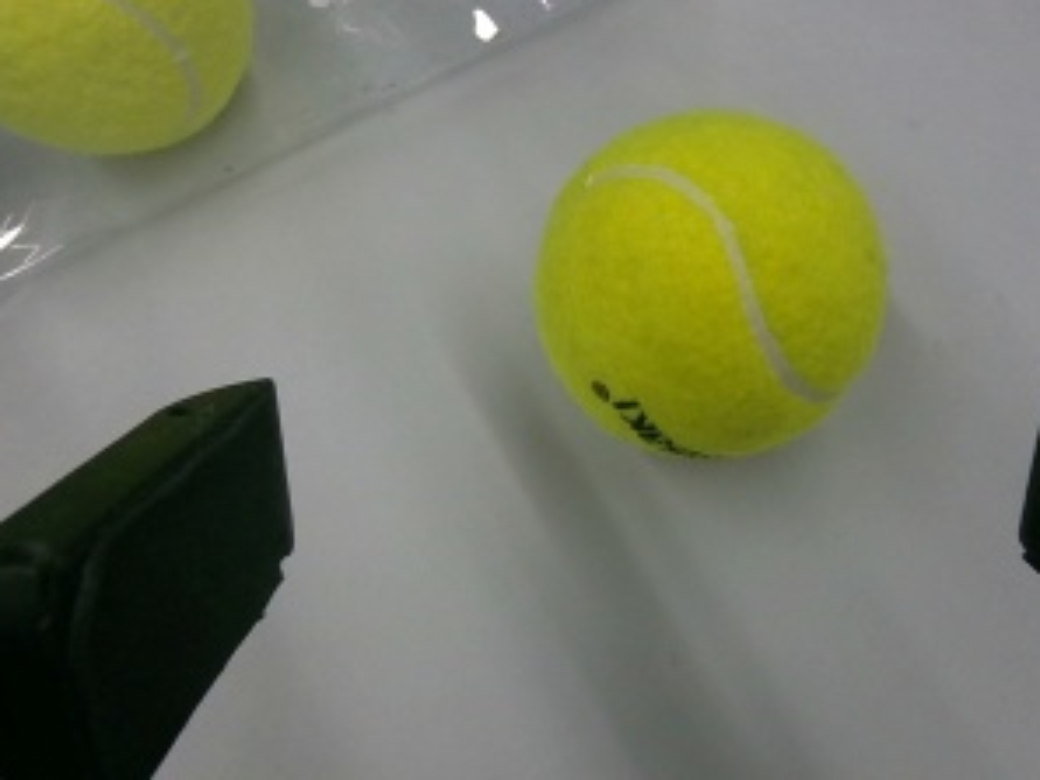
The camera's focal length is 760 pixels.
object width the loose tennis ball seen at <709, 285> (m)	0.061
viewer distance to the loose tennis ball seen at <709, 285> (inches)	4.7
